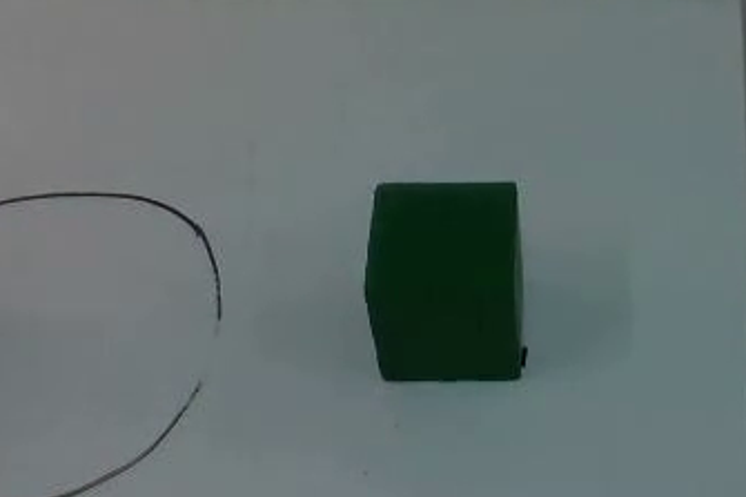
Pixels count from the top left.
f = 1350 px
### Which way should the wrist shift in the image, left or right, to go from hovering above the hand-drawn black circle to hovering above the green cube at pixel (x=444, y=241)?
right

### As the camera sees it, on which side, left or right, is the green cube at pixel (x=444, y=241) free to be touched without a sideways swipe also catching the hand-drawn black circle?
right

